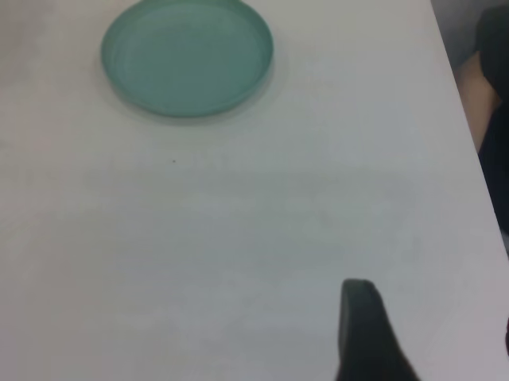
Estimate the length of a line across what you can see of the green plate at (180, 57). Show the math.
Actual size ≈ 19.9 cm
Opposite edges: (102, 58), (271, 58)
Size in pixels = 271 - 102 = 169 px
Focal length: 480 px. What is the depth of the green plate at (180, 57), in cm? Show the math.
Distance from the camera = focal length * actual size / size in pixels = 480 * 19.9 / 169 = 56.5 cm
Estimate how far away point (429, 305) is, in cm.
44.0
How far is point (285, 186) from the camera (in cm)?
50.3
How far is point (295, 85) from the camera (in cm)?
57.4
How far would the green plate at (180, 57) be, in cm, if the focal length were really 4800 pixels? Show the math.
Distance from the camera = focal length * actual size / size in pixels = 4800 * 19.9 / 169 = 565.2 cm
